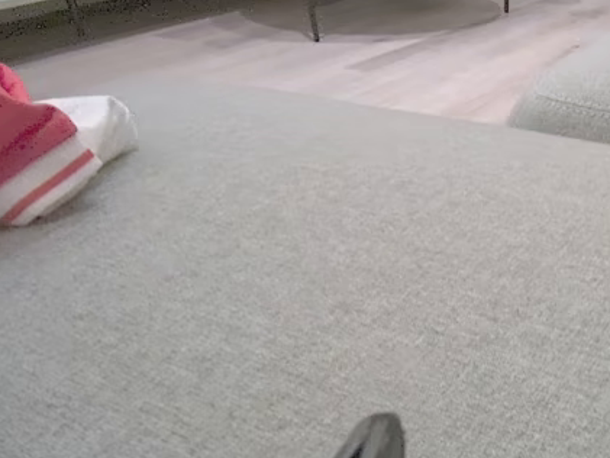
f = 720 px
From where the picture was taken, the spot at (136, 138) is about 42.0 centimeters away.
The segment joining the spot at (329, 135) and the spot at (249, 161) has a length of 5.1 centimeters.
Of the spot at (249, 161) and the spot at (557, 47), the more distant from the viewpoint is the spot at (557, 47).
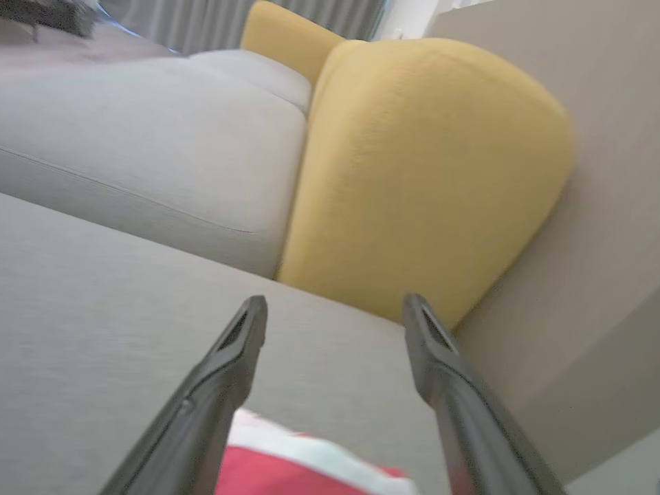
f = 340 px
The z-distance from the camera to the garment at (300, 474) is 17.8 centimeters.
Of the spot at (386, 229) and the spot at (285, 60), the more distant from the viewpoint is the spot at (285, 60).
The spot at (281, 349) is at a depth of 30.8 centimeters.
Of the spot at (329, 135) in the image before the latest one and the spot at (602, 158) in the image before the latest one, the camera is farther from the spot at (329, 135) in the image before the latest one.
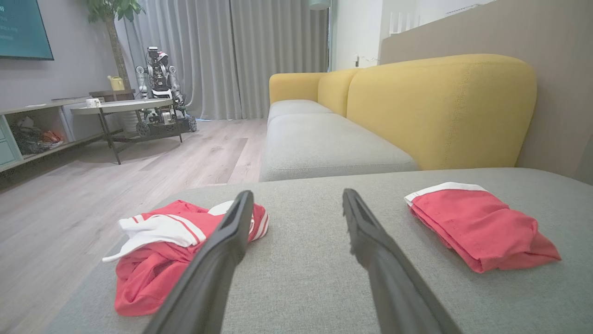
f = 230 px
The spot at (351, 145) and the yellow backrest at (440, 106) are 32.0 centimeters apart.
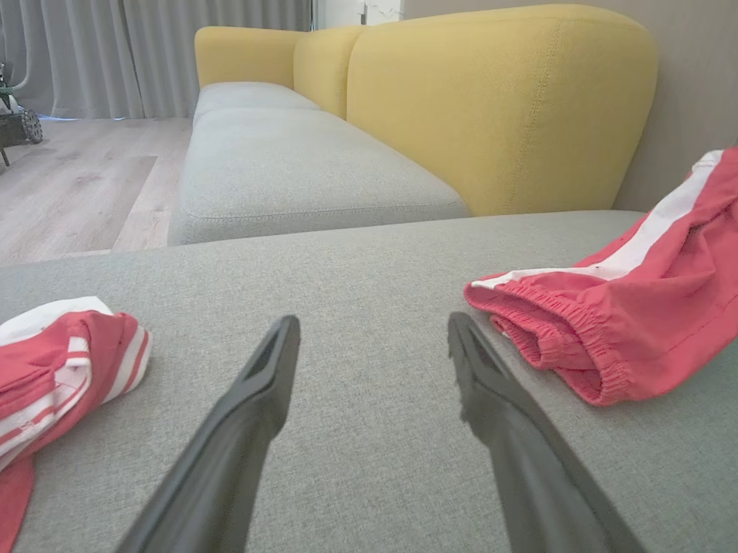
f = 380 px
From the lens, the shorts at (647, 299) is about 26.1 centimeters away.
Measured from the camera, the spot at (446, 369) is 26.9 centimeters away.
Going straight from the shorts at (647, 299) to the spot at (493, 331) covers 10.9 centimeters.
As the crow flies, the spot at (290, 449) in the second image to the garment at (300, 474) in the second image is 1.3 centimeters.
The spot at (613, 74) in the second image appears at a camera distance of 44.4 centimeters.
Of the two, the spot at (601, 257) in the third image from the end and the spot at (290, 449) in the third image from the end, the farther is the spot at (601, 257) in the third image from the end.
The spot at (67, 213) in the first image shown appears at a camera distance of 35.3 centimeters.
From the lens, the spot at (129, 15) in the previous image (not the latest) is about 262.9 centimeters away.
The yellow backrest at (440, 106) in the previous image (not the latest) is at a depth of 72.1 centimeters.
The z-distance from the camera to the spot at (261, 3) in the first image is 283.6 centimeters.
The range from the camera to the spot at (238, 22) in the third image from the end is 306.5 centimeters.
